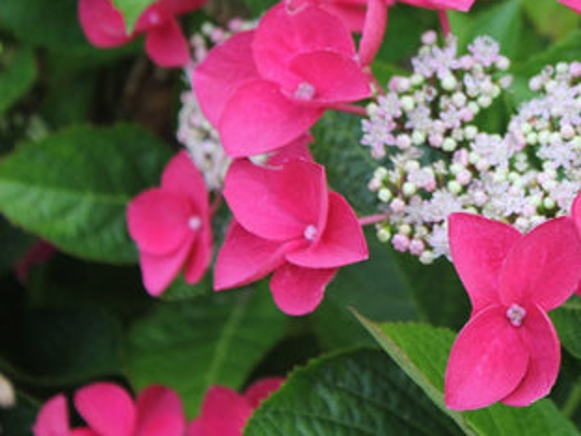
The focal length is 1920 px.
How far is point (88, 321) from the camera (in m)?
0.706
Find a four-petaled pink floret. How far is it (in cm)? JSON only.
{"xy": [509, 308], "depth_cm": 47.4}
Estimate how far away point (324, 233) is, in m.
0.503
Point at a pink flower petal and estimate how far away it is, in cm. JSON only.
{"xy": [485, 360], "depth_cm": 47.2}
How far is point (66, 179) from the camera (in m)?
0.662
